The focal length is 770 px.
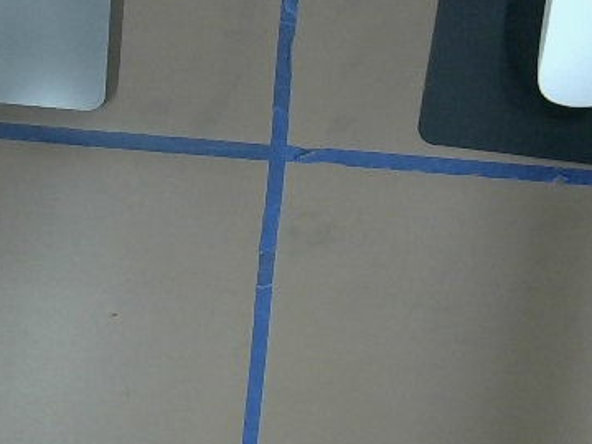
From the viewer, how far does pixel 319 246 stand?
0.483 metres

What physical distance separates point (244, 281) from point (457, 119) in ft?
0.538

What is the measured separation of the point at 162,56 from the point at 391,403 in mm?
264

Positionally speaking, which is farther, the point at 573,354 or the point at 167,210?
the point at 573,354

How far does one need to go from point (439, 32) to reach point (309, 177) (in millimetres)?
116

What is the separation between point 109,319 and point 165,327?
3.6cm

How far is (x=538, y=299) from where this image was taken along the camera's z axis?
505 millimetres

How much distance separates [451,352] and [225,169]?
188 millimetres

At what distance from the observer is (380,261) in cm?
48.9

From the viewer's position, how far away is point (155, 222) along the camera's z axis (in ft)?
1.538

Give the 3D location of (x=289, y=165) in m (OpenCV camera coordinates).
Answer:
(-0.004, -0.034, 0.473)

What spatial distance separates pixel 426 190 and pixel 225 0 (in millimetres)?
168

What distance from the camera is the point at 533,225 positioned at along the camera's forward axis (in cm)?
49.7

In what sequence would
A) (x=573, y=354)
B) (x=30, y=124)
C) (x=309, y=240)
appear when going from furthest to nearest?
(x=573, y=354), (x=309, y=240), (x=30, y=124)

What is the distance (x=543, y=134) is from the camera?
0.489 m

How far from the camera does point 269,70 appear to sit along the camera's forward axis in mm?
463

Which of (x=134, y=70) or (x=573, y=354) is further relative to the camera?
(x=573, y=354)

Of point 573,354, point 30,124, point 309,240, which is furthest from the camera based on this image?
point 573,354

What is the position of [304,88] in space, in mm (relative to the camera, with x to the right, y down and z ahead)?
(5, -81, 467)

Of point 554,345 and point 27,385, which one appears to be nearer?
point 27,385

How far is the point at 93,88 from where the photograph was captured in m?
0.445

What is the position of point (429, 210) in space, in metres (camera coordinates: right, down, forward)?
(0.083, -0.007, 0.488)

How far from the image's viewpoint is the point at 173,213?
0.469m
